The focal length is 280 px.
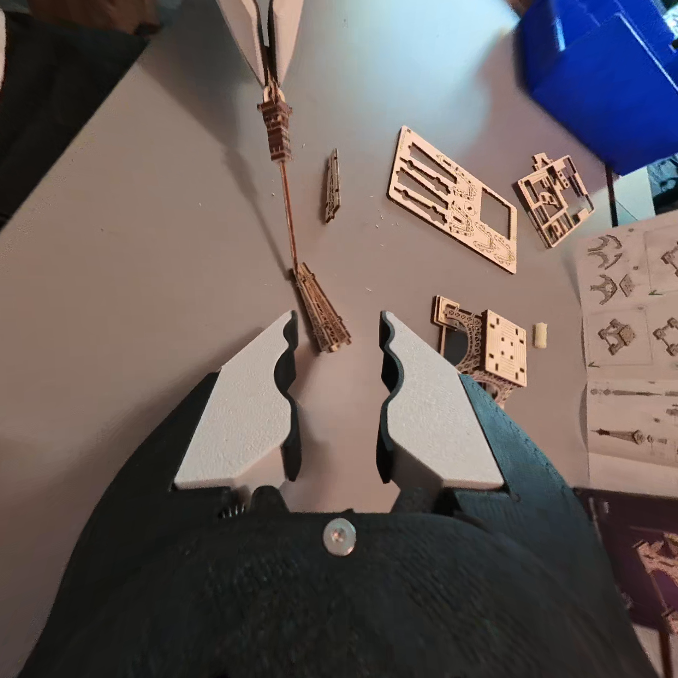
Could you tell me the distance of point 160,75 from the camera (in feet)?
0.588

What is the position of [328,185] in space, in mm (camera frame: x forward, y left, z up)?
(216, 8, 116)

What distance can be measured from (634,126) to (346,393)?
616 millimetres

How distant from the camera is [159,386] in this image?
14.5 cm

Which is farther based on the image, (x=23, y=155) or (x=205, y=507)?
(x=23, y=155)

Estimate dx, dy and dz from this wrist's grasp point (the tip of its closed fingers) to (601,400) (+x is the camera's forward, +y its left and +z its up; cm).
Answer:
(14.6, -27.6, -7.9)

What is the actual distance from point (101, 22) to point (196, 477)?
101.1 centimetres

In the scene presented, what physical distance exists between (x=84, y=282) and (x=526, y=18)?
0.712 m

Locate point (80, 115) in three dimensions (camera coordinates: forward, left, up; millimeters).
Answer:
(190, 173, 149)

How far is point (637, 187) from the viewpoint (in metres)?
0.544

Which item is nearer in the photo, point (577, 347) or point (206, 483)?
point (206, 483)

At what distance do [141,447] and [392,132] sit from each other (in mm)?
311

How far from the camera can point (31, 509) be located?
116mm

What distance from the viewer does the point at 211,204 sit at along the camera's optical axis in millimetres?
176

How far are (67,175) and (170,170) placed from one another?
4.8 cm

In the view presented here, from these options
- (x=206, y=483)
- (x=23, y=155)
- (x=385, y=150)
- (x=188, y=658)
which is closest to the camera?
(x=188, y=658)

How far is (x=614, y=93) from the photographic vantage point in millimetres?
395

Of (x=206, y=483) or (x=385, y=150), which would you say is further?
(x=385, y=150)

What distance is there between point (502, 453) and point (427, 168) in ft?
0.926

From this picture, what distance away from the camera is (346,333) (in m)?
0.182

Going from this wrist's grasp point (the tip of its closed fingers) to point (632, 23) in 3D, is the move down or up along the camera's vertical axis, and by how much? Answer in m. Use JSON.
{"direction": "up", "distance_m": 0.501}

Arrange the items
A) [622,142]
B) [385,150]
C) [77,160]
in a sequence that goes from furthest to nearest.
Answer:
[622,142], [385,150], [77,160]

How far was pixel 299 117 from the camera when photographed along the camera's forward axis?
0.221m

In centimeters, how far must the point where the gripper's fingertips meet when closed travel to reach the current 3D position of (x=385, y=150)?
19.2

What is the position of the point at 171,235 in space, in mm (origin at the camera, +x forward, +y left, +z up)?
(162, 96, 59)

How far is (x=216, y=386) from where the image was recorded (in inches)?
3.40

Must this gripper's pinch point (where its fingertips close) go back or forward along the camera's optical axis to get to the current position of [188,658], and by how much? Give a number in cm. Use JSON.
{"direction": "back", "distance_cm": 11.5}
